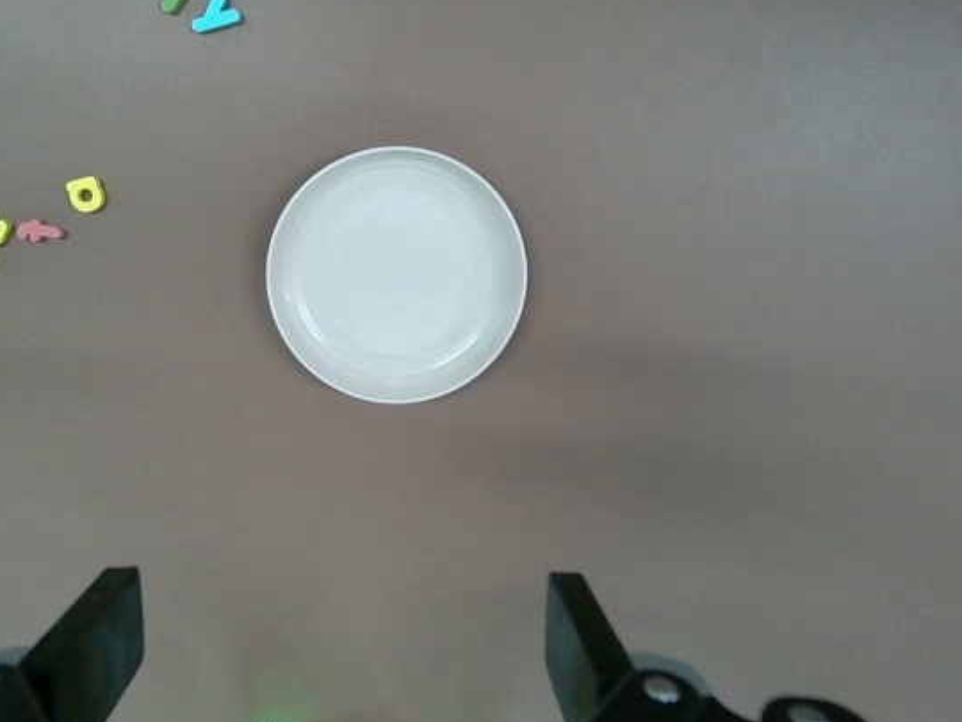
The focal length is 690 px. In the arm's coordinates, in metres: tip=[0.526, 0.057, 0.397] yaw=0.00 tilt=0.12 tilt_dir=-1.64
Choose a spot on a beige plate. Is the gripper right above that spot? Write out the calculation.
Beige plate: pixel (394, 275)
Spot straight below the gripper: (381, 294)
Error right in the picture ≈ 0.011 m
Error up in the picture ≈ 0.016 m
Picture right, in the arm's axes = (cos(yaw), sin(yaw)) = (cos(0.00), sin(0.00)) = (1.000, 0.000)
Picture up, in the arm's axes = (-sin(yaw), cos(yaw)) = (0.000, 1.000)
Move = error right × picture right + error up × picture up = 0.011 × (1.000, 0.000) + 0.016 × (0.000, 1.000) = (0.011, 0.016) m
New position = tip + move = (0.526, 0.057) + (0.011, 0.016) = (0.537, 0.073) m
Distance to move = √(0.011² + 0.016²) = 0.019 m
Lined up (within 0.02 m)? 0.019 < 0.02, so yes
